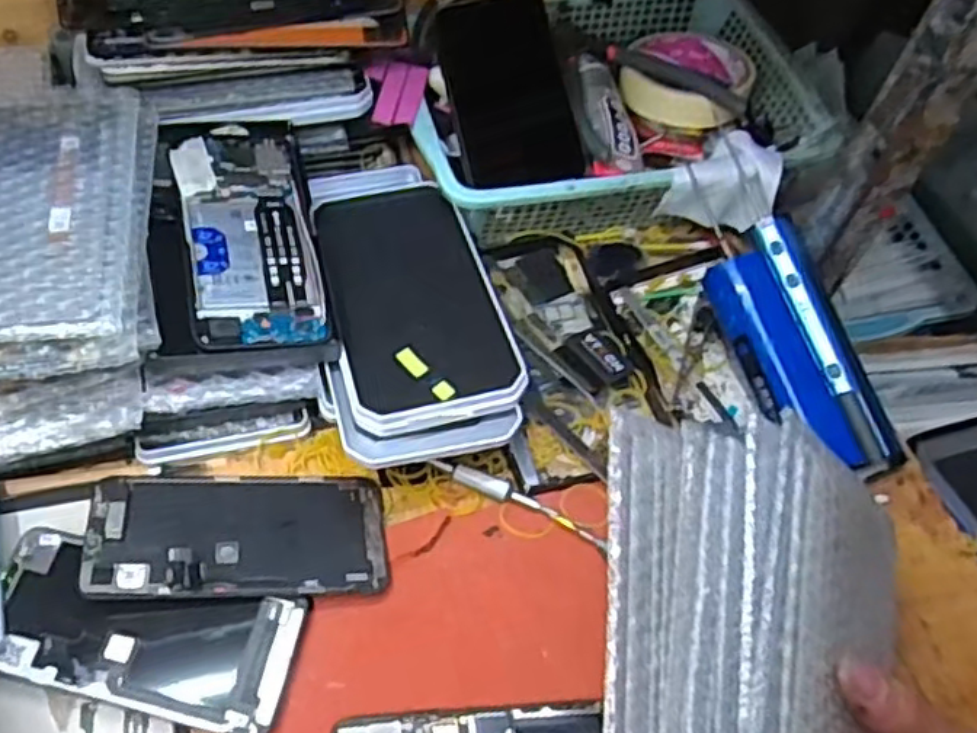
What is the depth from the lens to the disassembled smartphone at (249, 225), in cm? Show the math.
Opposite edges: (230, 127), (263, 347)
Real size parallel to the image plane ≈ 13.1 cm
Size in the image = √((263 - 230)² + (347 - 127)²) = 222 px
Focal length ≈ 860 px
Distance from the camera = focal length × real size / size in the image = 860 × 13.1 / 222 = 50.7 cm
